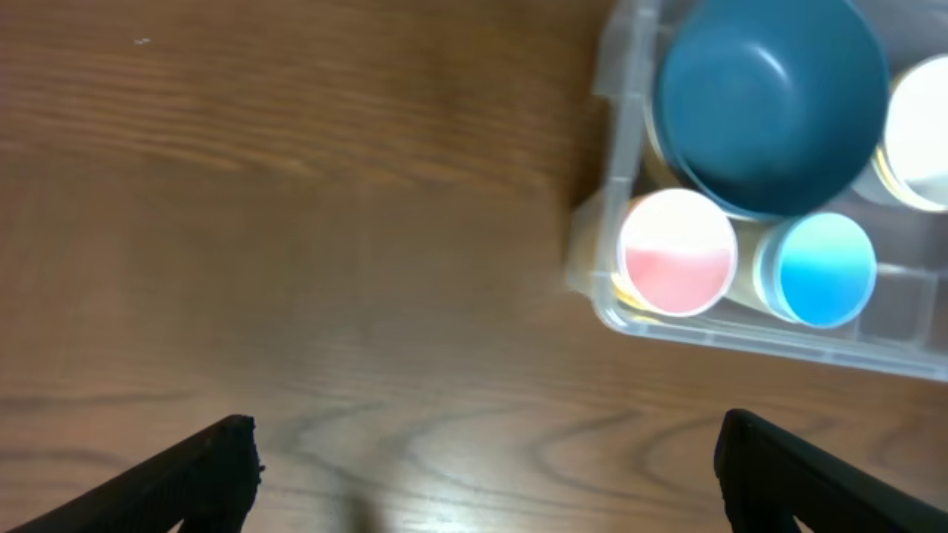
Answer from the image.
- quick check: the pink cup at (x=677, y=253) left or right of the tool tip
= right
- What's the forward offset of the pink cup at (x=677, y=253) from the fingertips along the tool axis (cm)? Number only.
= 19.7
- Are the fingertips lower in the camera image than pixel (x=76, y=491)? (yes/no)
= No.
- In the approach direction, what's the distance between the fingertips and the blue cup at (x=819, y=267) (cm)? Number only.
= 22.3
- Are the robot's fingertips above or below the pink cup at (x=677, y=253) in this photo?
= Below.
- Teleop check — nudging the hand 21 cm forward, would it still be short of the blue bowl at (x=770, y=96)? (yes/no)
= Yes.
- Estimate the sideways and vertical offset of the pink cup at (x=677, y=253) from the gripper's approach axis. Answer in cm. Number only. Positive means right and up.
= (+12.3, -5.0)
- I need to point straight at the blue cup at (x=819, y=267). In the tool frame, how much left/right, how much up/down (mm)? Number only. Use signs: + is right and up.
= (+234, -71)
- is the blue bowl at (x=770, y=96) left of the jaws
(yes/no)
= No.
